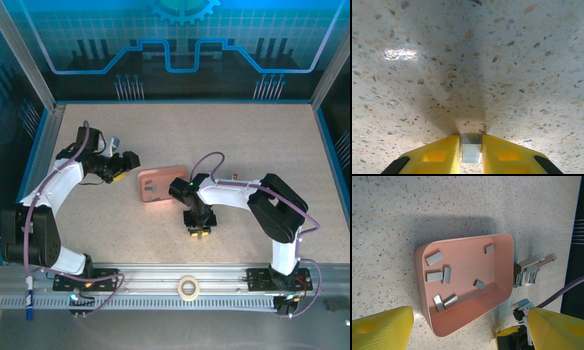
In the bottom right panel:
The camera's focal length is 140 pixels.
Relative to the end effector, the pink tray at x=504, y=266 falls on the right.
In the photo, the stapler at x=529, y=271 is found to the right of the gripper.
